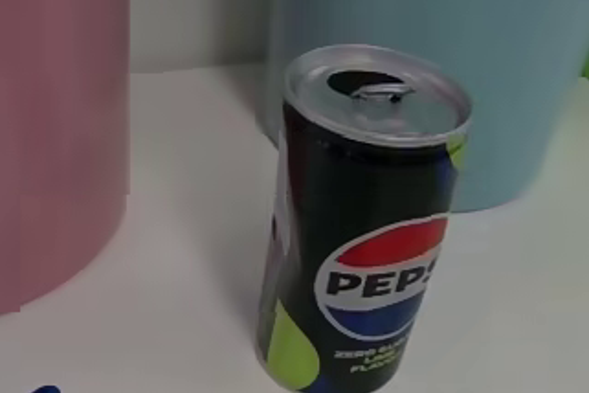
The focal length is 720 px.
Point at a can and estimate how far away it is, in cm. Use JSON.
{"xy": [369, 168], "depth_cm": 18.0}
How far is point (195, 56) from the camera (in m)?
0.41
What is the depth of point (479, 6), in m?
0.27
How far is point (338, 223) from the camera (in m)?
0.19
